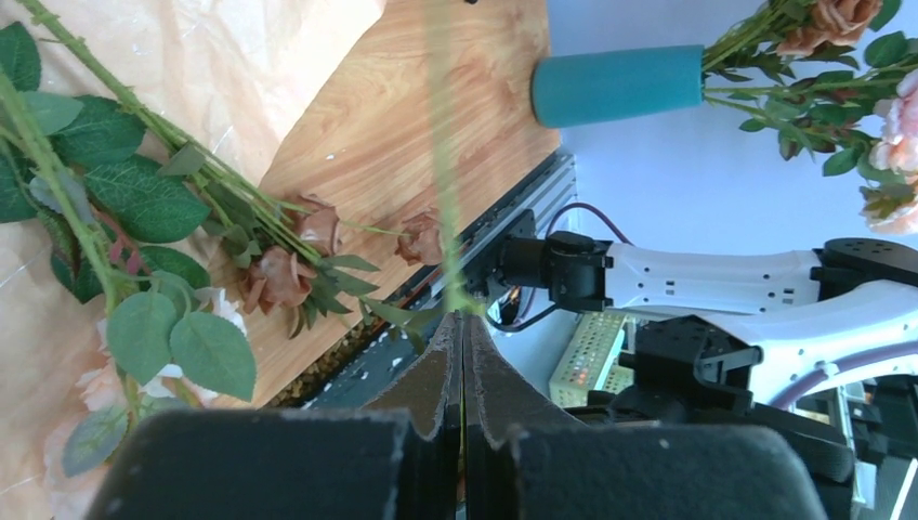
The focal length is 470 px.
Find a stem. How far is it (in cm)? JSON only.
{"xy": [36, 143], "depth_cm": 19.7}
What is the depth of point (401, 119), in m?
0.424
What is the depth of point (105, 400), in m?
0.212
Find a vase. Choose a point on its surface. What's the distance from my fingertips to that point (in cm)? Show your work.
Where the fingertips would meet: pixel (463, 318), depth ≈ 14.9 cm
Vase: pixel (601, 87), depth ≈ 60.6 cm
Ahead = object depth − fingertip depth = 60.6 − 14.9 = 45.7 cm
Right of the fingertips ≈ 17.5 cm
Down from the fingertips ≈ -24.7 cm
Straight-line distance = √(ahead² + right² + down²) = √(45.7² + 17.5² + (-24.7)²) = 54.8 cm
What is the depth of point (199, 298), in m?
0.251
